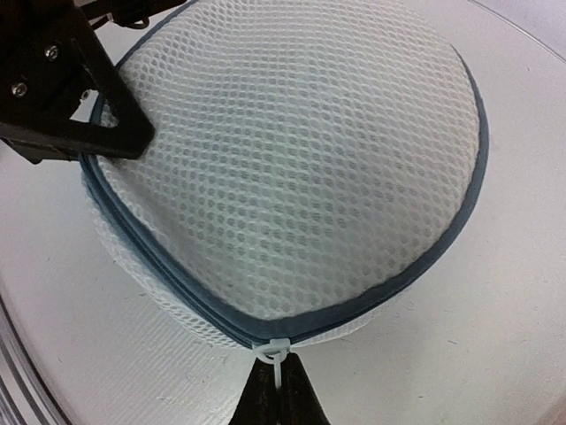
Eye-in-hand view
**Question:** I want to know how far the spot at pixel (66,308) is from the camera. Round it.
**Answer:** 0.21 m

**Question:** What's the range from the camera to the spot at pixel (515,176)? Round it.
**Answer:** 0.21 m

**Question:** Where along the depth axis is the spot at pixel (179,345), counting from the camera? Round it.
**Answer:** 0.19 m

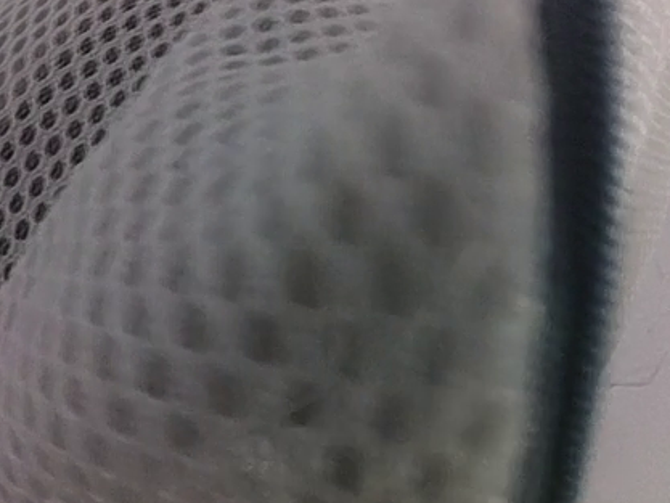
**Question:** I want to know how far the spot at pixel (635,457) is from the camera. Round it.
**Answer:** 0.63 m

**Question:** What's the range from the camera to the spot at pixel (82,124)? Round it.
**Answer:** 0.10 m

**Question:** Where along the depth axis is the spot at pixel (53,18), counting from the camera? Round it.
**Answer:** 0.10 m

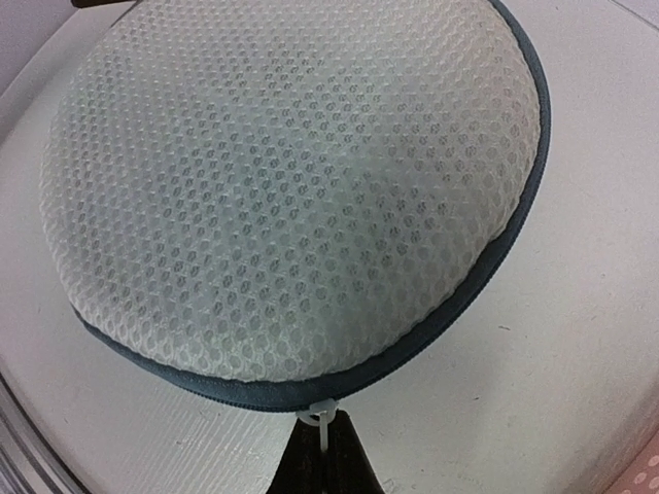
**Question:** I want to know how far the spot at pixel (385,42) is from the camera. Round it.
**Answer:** 0.13 m

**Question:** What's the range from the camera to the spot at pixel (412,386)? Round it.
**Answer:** 0.18 m

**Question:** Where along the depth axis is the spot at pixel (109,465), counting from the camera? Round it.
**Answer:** 0.18 m

